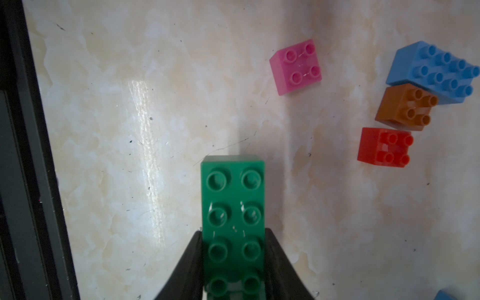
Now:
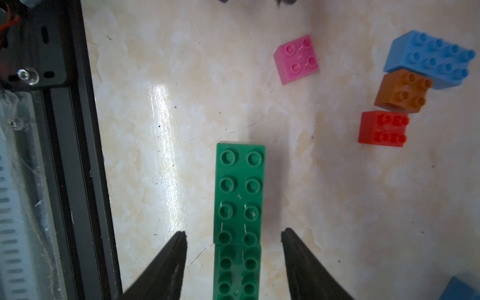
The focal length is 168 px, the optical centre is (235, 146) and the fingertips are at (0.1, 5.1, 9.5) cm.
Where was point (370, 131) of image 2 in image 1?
[372, 150]
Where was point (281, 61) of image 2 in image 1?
[279, 68]
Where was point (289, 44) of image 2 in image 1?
[290, 50]
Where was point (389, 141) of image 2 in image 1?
[392, 161]
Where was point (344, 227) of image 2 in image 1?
[339, 249]
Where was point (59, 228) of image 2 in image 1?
out of view
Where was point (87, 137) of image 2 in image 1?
[33, 156]
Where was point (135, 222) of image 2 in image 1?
[102, 256]
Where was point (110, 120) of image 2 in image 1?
[65, 133]
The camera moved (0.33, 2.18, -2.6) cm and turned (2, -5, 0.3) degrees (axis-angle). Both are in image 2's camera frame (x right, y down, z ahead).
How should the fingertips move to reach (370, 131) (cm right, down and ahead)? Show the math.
Match in image 1: (372, 150)
Lens distortion: small
Corrected for the turn = (372, 150) rotated by (-2, 5, -0.3) degrees = (399, 156)
Disparity in x = 399 - 370 = 29 px
Pixels from centre = 399 - 235 = 164 px
Depth = (focal length · move right - pixels from centre · move ahead) / disparity = (168 · 0.33 - 164 · (-2.6)) / 29 = (55.44 - (-426.4)) / 29 = 481.84 / 29 = 16.6 cm
Right of the camera ≈ 13.4 cm
Down from the camera ≈ -1.3 cm
From the fingertips = (right, down, depth) - fingertips = (13.4, -1.3, 16.6) - (0.1, 5.1, 9.5) = (13.3, -6.4, 7.1) cm
Between the fingers? no
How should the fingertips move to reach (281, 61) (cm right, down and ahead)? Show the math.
Match in image 1: (279, 68)
Lens distortion: small
Corrected for the turn = (279, 68) rotated by (-2, 5, -0.3) degrees = (294, 73)
Disparity in x = 294 - 281 = 13 px
Pixels from centre = 294 - 235 = 59 px
Depth = (focal length · move right - pixels from centre · move ahead) / disparity = (168 · 0.33 - 59 · (-2.6)) / 13 = (55.44 - (-153.4)) / 13 = 208.84 / 13 = 16.1 cm
Right of the camera ≈ 4.4 cm
Down from the camera ≈ -7.5 cm
From the fingertips = (right, down, depth) - fingertips = (4.4, -7.5, 16.1) - (0.1, 5.1, 9.5) = (4.3, -12.6, 6.6) cm
Between the fingers? no
